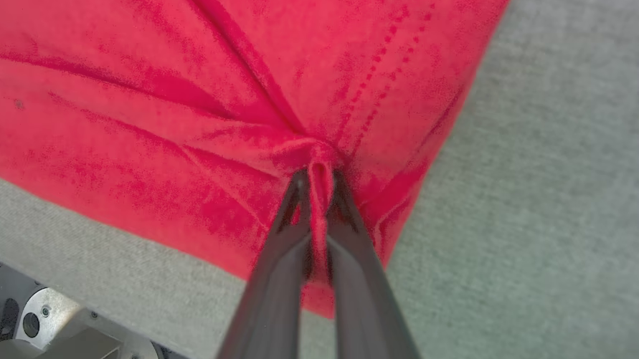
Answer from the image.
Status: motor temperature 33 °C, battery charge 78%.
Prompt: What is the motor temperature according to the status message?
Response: The motor temperature is 33 °C.

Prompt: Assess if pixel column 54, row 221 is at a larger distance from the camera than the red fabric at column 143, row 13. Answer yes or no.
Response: yes

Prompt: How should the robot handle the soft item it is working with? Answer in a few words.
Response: Pinch firmly, lift slowly, avoid snagging.

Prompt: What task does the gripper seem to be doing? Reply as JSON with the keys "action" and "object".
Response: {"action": "gripping, possibly to fold or move it", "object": "cloth"}

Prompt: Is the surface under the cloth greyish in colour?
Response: Yes, the surface under the cloth is greyish.

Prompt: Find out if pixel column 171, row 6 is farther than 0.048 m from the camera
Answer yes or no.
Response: yes

